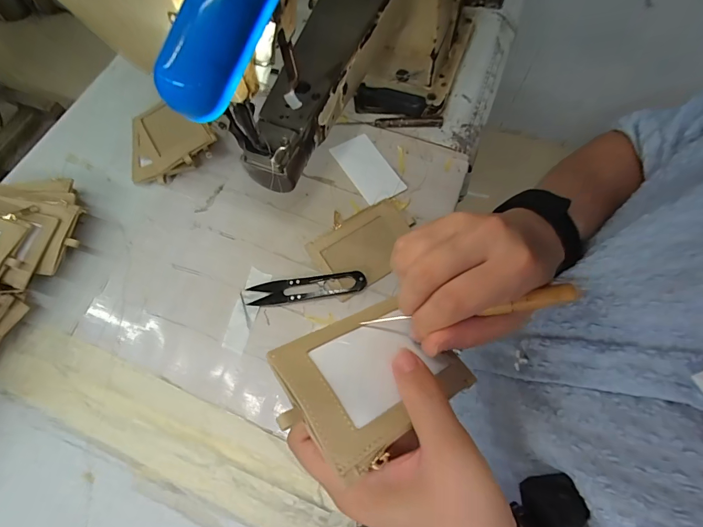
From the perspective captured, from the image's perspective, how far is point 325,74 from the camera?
29.2 centimetres

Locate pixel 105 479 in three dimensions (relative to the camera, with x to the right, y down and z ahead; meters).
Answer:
(-0.211, 0.185, 0.321)

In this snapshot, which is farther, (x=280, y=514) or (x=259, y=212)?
(x=259, y=212)

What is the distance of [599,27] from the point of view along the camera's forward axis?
1313mm

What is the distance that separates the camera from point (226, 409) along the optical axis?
0.342 metres

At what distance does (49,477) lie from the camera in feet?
1.053

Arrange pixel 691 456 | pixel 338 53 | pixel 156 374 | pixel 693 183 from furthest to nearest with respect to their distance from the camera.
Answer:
pixel 156 374 > pixel 338 53 > pixel 693 183 > pixel 691 456

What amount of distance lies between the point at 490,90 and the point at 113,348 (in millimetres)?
554

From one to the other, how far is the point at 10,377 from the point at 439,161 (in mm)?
499

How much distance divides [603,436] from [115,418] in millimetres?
381

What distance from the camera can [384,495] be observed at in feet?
0.586

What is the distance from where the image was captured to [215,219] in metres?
0.410

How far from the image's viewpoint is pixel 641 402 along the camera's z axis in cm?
20.5

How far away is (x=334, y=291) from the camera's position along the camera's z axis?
37.4 centimetres

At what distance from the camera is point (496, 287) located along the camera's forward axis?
0.605ft

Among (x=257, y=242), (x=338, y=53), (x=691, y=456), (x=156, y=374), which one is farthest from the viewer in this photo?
(x=257, y=242)

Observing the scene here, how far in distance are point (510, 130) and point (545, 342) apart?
4.531ft

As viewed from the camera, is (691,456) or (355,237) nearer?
(691,456)

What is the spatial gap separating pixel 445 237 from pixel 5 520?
420mm

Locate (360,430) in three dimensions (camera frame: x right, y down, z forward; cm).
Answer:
(0.4, 8.1, 18.0)

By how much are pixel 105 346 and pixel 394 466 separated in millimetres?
316

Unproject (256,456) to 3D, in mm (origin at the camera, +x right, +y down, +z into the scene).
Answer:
(-83, 170, 327)

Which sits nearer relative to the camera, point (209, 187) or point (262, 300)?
point (262, 300)
